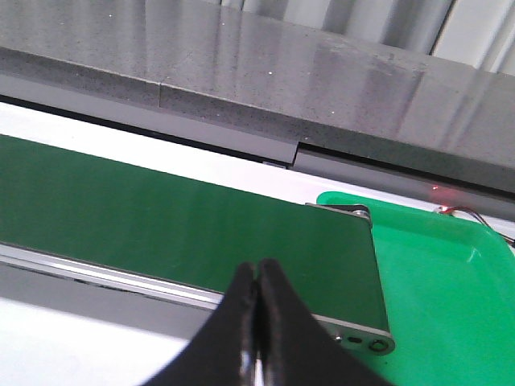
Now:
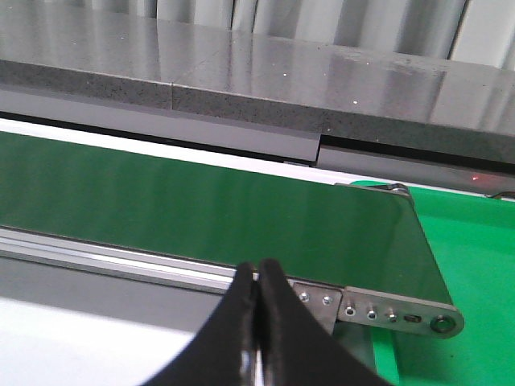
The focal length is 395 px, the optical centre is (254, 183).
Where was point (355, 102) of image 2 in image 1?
[332, 112]
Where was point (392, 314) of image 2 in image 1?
[338, 336]
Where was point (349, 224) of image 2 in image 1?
[312, 248]
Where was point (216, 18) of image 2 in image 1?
out of view
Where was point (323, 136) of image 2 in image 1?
[300, 143]
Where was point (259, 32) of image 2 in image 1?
[249, 10]
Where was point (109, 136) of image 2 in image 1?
[96, 125]
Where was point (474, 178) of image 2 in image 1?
[432, 190]
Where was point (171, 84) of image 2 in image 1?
[160, 84]
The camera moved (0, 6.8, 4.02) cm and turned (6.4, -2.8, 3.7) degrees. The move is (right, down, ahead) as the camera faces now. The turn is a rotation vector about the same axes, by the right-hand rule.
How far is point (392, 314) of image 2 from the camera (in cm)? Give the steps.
Match in image 1: (338, 336)
Lens distortion: small
Corrected for the turn = (338, 336) rotated by (-6.4, 2.8, -3.7) degrees = (375, 385)
Shift in y = 385 − 314 = 71 px
Pixels from centre = 385 − 183 = 202 px
Depth = (focal length × move down − pixels from centre × move ahead) ÷ shift = (395 × 6.8 − 202 × 4.02) ÷ 71 = (2686 − 812.04) ÷ 71 = 1873.96 ÷ 71 = 26.4 cm
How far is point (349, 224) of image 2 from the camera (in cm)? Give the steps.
Match in image 1: (312, 248)
Lens distortion: small
Corrected for the turn = (312, 248) rotated by (-6.4, 2.8, -3.7) degrees = (339, 290)
Shift in y = 290 − 224 = 66 px
Pixels from centre = 290 − 183 = 107 px
Depth = (focal length × move down − pixels from centre × move ahead) ÷ shift = (395 × 6.8 − 107 × 4.02) ÷ 66 = (2686 − 430.14) ÷ 66 = 2255.86 ÷ 66 = 34.2 cm
